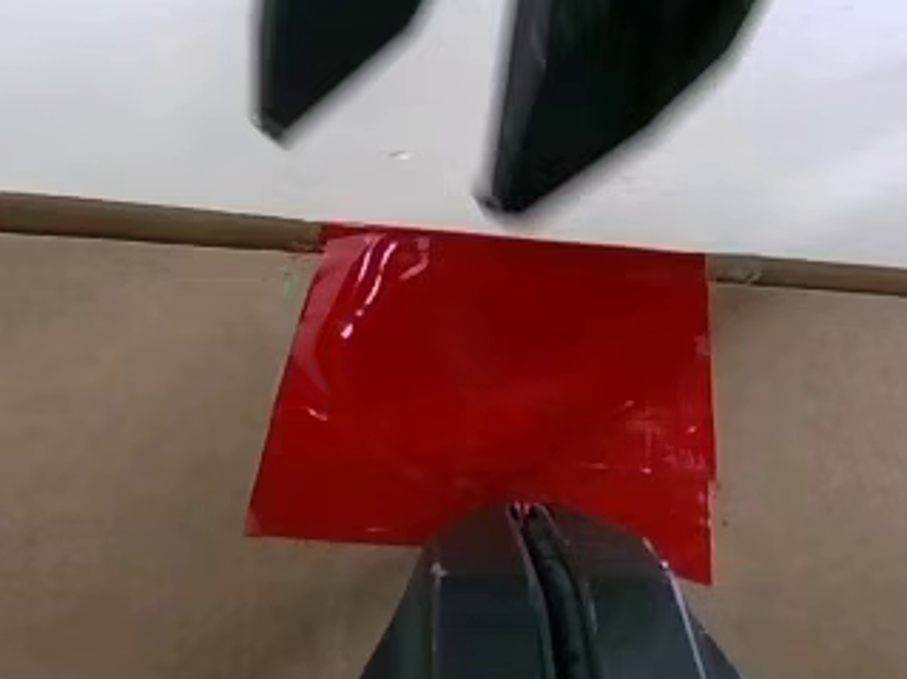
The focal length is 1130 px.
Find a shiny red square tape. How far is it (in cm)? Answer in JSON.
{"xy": [493, 393], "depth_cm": 11.6}
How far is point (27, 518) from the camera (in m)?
0.11
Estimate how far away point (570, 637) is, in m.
0.07
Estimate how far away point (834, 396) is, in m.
0.12
